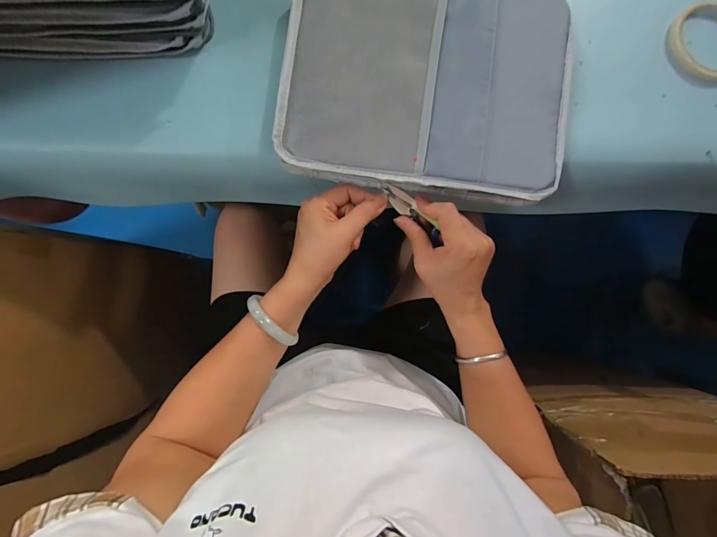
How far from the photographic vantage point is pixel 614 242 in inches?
36.41

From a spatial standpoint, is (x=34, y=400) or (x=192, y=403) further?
(x=34, y=400)

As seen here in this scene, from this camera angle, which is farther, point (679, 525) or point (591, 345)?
point (591, 345)

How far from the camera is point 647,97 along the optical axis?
375 mm

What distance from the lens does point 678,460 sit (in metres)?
0.42

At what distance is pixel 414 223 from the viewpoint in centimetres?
36.8

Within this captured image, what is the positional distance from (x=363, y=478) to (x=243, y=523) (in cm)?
7.4

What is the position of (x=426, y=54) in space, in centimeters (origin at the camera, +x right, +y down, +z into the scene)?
(6.8, -21.4, 34.0)

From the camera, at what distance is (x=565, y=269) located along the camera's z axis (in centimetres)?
107.2

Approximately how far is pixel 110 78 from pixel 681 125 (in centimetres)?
61.5

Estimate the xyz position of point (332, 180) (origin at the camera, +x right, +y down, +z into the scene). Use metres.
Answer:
(-0.026, -0.093, 0.365)

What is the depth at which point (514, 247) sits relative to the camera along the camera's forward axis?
120.4 centimetres

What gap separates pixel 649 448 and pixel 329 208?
19.92 inches

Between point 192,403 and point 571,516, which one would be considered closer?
point 571,516

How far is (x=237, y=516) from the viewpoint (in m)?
0.20

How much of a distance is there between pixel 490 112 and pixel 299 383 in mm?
372

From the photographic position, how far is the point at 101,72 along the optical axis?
36.6 cm

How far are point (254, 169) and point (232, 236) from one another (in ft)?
0.73

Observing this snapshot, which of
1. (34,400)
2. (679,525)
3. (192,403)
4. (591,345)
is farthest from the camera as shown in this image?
(591,345)

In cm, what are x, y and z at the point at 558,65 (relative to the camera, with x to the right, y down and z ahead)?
(20.5, -20.9, 34.4)

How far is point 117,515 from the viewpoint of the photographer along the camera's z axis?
0.21 metres

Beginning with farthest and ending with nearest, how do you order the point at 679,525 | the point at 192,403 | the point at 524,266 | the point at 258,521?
the point at 524,266, the point at 679,525, the point at 192,403, the point at 258,521

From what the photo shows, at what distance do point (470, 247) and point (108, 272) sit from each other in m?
0.55
